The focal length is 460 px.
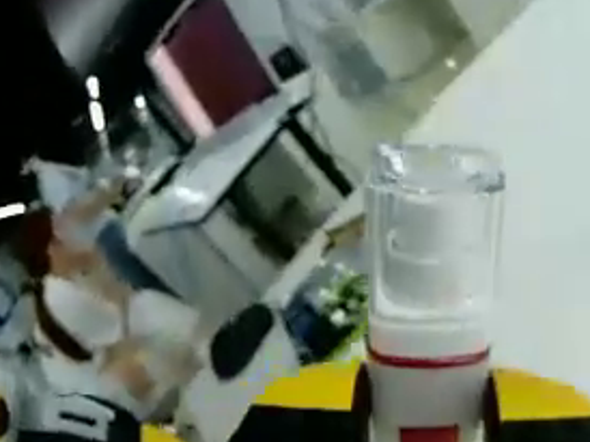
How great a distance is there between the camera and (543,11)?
0.652 m

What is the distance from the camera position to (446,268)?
8.6cm

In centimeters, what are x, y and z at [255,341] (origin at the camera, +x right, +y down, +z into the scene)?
(-4.8, 13.0, 48.7)

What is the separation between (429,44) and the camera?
3353mm

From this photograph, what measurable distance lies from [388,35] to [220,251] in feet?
7.978

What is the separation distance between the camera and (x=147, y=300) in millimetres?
1499

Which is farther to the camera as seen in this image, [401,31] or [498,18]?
[401,31]

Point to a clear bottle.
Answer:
(431, 266)

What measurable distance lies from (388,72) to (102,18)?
320.4 centimetres

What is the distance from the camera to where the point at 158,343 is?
1437 mm

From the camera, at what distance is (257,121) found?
723 millimetres

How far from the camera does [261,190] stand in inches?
91.19

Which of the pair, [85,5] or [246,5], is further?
[246,5]

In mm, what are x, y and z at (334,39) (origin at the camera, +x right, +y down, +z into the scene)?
(331, -1727, 4149)

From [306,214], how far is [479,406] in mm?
2235

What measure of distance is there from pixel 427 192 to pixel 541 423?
0.052 m

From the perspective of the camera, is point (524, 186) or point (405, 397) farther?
point (524, 186)

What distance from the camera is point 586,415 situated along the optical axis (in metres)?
0.073
